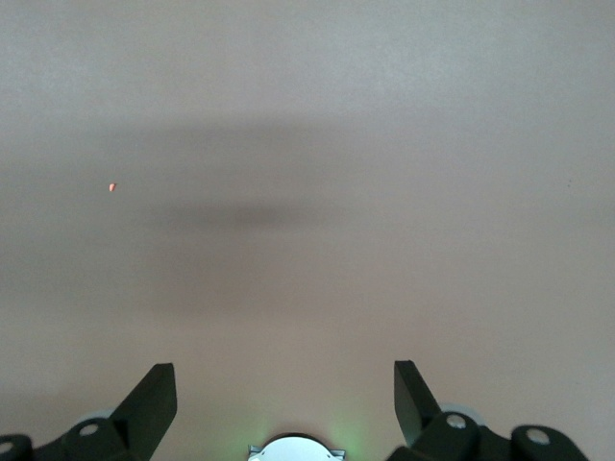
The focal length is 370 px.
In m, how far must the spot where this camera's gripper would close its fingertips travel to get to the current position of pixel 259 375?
0.522

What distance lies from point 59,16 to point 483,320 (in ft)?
2.402

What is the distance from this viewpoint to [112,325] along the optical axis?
624mm

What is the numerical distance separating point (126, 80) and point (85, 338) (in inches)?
17.21

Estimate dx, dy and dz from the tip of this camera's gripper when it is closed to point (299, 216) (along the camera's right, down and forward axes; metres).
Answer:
(-0.005, -0.082, 0.378)

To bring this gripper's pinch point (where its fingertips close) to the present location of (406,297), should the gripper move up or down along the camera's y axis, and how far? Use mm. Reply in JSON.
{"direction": "down", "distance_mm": 42}

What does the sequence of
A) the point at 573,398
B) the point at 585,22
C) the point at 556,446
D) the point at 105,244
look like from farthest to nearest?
the point at 573,398, the point at 105,244, the point at 585,22, the point at 556,446

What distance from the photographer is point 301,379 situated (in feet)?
2.111

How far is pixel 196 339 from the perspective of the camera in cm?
62.5

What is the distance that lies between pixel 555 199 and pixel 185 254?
0.542 m

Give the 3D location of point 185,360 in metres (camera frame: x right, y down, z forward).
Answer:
(-0.215, 0.223, 0.642)

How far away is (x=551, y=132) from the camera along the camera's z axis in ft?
1.587

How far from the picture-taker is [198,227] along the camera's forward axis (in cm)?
55.5

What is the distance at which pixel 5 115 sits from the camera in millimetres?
512

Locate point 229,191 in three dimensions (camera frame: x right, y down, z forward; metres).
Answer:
(-0.116, -0.058, 0.534)

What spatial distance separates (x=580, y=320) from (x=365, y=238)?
36.6cm

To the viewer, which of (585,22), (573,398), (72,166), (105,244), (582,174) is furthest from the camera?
(573,398)

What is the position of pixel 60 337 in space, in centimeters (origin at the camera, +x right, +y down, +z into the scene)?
(-43.3, 18.3, 63.8)

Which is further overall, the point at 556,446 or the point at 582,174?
the point at 582,174

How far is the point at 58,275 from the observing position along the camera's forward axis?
595mm

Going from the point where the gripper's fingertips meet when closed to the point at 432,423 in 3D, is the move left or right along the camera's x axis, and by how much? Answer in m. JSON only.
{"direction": "right", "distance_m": 0.046}

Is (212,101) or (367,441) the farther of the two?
(367,441)

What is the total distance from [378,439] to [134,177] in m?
0.618

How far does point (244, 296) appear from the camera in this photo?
592mm

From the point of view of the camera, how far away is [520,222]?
52.8cm

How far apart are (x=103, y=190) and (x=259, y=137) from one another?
0.248 meters

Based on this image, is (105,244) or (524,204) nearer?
(524,204)
